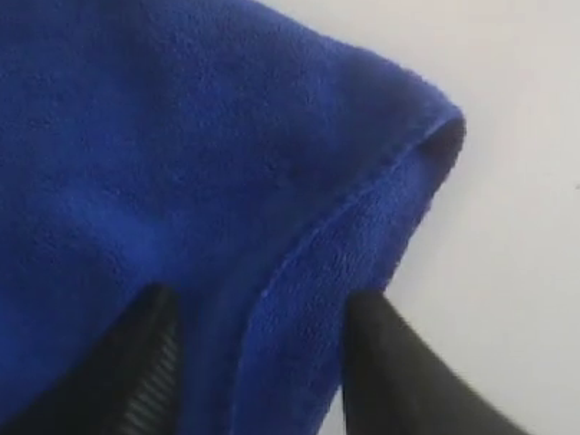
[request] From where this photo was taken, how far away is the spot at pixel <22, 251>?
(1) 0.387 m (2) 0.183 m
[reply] (2) 0.183 m
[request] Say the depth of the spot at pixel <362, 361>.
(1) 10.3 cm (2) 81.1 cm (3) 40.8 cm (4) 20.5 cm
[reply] (1) 10.3 cm
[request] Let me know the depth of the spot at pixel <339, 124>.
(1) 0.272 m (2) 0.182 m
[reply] (2) 0.182 m
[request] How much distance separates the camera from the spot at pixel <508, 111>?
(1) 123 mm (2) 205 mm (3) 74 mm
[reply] (2) 205 mm
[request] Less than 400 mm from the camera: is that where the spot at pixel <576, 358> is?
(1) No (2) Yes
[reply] (2) Yes
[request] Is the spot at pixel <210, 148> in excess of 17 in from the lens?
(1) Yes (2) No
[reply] (2) No
